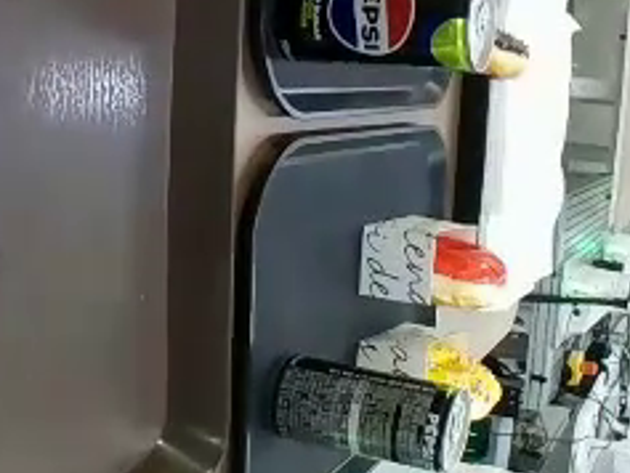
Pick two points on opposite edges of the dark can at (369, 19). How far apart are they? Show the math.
Real size: about 11.9 cm
Edges: (275, 17), (495, 23)
Size in pixels = sqrt((495 - 275)^2 + (23 - 17)^2) = 220 px
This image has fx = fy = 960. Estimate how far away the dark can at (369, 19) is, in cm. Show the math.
Depth = focal length * real size / size in pixels = 960 * 11.9 / 220 = 51.9 cm
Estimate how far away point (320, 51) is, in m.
0.51
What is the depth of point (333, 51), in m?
0.50
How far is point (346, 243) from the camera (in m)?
0.66
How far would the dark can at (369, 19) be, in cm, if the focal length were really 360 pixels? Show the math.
Depth = focal length * real size / size in pixels = 360 * 11.9 / 220 = 19.5 cm
